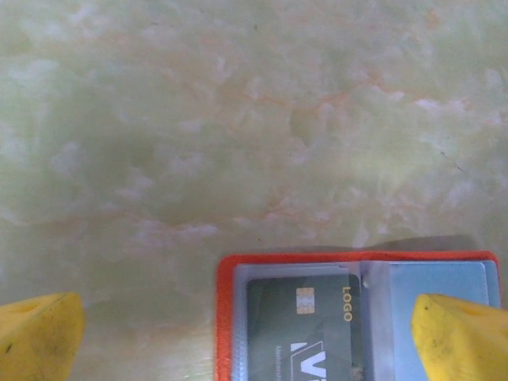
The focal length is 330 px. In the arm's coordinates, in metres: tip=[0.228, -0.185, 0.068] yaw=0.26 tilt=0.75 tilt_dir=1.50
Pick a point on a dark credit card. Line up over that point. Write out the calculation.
Dark credit card: pixel (305, 331)
Going straight down, the gripper lands at: (211, 275)
Gap right in the image ≈ 0.040 m
Gap up in the image ≈ -0.024 m
Image right, in the arm's axes = (cos(yaw), sin(yaw)) = (cos(0.26), sin(0.26)) = (0.966, 0.257)
Image up, in the arm's axes = (-sin(yaw), cos(yaw)) = (-0.257, 0.966)
Move = gap right * image right + gap up * image up = 0.040 * (0.966, 0.257) + (-0.024) * (-0.257, 0.966) = (0.045, -0.013) m
New position = tip + move = (0.228, -0.185) + (0.045, -0.013) = (0.273, -0.198) m
Distance to move = sqrt(0.045^2 + (-0.013)^2) = 0.047 m
Already lined up (within 0.02 m)? 0.047 >= 0.02, so no
